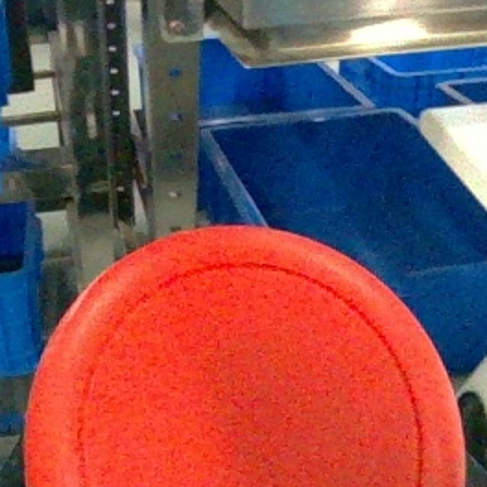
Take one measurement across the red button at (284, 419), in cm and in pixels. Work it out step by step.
Real size ~ 4.0 cm
Edge pixels: (26, 419), (460, 419)
Apparent size = 460 - 26 = 434 px
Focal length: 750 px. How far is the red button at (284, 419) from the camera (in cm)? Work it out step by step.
Distance = focal length * real size / apparent size = 750 * 4.0 / 434 = 6.9 cm
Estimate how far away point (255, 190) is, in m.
1.208
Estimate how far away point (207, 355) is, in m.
0.069
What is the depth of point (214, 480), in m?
0.066
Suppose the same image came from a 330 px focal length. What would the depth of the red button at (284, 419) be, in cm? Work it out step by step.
Distance = focal length * real size / apparent size = 330 * 4.0 / 434 = 3.0 cm
